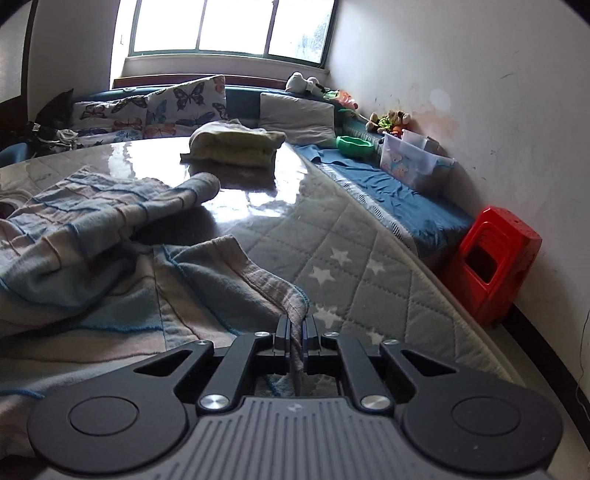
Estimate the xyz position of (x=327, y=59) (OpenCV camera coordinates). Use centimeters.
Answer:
(35.3, -219.3, 245.8)

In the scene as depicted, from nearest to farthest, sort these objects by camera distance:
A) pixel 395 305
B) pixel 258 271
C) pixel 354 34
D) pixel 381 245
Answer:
pixel 258 271 → pixel 395 305 → pixel 381 245 → pixel 354 34

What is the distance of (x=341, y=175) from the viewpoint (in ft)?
4.686

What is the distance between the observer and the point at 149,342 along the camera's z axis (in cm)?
13.4

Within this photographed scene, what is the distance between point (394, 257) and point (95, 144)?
1.789 m

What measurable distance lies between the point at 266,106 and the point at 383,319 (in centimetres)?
200.1

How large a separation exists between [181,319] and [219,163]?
1.111 feet

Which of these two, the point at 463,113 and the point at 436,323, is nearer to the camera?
the point at 436,323

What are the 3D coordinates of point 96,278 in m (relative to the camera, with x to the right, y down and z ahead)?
(-0.134, 0.014, 0.149)

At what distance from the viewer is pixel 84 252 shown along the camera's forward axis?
13.7 centimetres

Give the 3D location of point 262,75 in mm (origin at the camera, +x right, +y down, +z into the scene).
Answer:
(-329, -1811, 2291)

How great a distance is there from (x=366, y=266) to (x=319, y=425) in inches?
9.04

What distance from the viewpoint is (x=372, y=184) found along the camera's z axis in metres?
1.410

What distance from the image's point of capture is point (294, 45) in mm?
2285

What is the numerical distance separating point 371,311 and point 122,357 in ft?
0.609

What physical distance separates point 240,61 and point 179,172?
2512 millimetres

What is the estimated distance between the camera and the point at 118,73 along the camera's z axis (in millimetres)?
1542

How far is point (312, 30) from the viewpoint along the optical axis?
2.221 metres

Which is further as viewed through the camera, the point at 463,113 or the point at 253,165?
the point at 463,113

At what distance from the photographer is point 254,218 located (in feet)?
0.996

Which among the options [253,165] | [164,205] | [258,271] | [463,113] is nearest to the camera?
[258,271]

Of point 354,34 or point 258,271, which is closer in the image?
point 258,271

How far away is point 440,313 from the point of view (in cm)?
22.9
